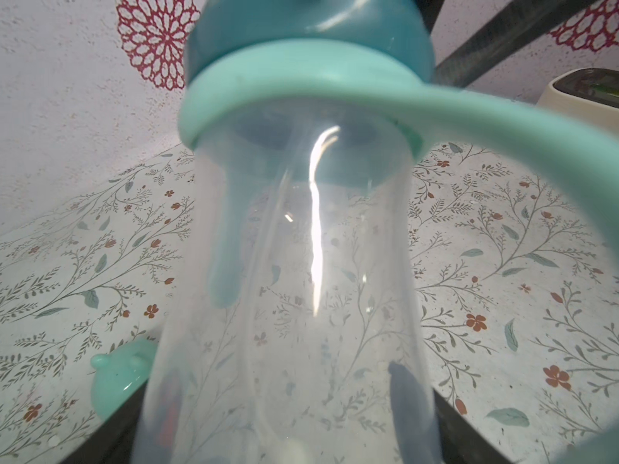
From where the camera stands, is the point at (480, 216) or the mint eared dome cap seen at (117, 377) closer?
mint eared dome cap seen at (117, 377)

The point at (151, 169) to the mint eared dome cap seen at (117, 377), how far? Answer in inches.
15.1

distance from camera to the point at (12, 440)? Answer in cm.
22.0

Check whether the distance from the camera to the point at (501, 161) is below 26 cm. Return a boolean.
false

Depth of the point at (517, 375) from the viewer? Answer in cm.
23.9

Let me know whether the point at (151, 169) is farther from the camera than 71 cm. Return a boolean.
false

